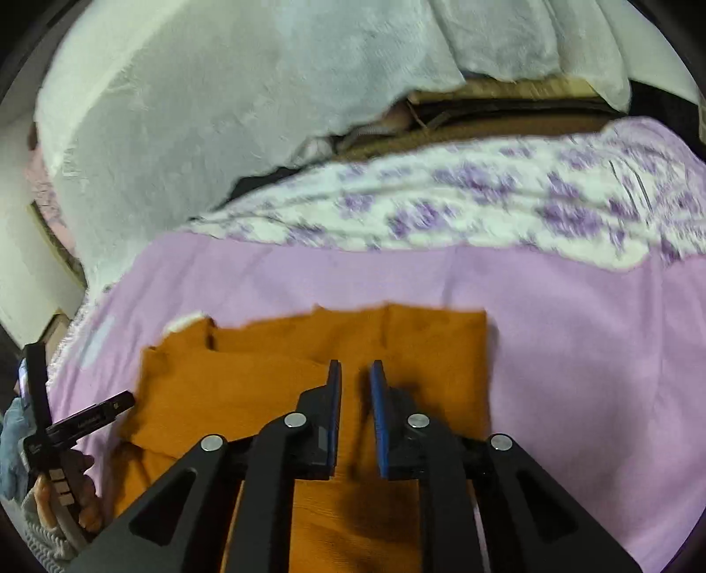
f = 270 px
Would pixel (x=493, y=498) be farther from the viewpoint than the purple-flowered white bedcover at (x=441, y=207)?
No.
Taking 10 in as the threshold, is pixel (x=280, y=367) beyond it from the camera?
No.
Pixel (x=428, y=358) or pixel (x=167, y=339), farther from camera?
Pixel (x=167, y=339).
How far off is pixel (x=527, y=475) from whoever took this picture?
Around 2.0 in.
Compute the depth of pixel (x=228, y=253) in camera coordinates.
Around 15.3 in.
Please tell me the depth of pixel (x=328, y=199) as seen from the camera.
Around 13.6 in.
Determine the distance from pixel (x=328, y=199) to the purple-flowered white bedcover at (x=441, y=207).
Around 6.2 in.
